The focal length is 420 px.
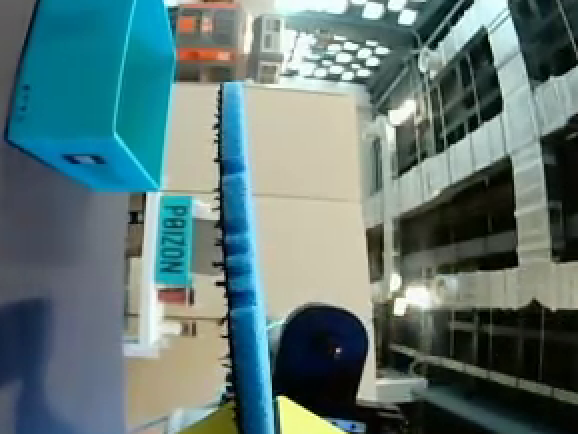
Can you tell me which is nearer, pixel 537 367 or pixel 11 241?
pixel 11 241

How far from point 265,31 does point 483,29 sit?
366.0cm

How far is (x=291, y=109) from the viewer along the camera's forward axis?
2872 mm

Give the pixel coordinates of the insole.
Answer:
[239, 269]

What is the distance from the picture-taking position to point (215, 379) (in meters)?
2.094

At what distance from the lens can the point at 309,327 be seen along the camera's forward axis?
0.307 meters

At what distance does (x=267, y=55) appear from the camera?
4239 millimetres

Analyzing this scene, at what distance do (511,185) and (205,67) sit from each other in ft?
13.894

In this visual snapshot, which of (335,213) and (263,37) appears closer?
(335,213)

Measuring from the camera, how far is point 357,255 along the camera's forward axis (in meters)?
2.623

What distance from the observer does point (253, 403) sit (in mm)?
82

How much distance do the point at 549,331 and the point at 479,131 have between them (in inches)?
115.80

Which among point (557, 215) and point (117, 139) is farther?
point (557, 215)

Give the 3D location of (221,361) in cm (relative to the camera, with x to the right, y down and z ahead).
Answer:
(-35.5, 75.7, 211.6)

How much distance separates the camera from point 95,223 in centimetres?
78.4

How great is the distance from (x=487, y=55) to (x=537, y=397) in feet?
16.238

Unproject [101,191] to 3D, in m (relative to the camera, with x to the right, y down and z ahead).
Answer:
(-0.389, -0.057, 0.817)

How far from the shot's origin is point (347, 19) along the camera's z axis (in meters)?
7.413
